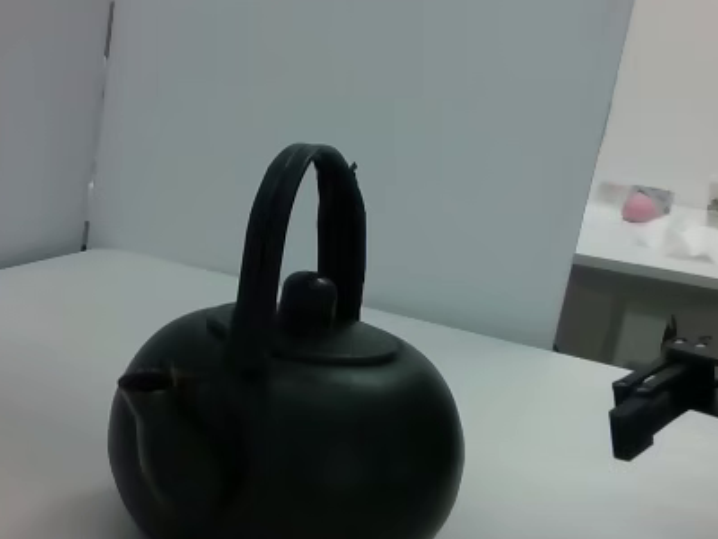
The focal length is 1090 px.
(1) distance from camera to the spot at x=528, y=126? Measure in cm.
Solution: Approximately 83.6 centimetres.
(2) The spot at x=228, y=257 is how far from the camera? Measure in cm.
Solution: Approximately 91.7 centimetres.
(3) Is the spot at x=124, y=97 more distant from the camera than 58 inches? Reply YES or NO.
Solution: NO.
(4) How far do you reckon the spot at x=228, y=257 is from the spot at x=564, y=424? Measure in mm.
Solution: Approximately 364 millimetres.
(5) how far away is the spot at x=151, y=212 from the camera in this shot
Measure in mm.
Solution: Approximately 930 millimetres.
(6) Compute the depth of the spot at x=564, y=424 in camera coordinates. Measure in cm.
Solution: Approximately 65.4 centimetres.
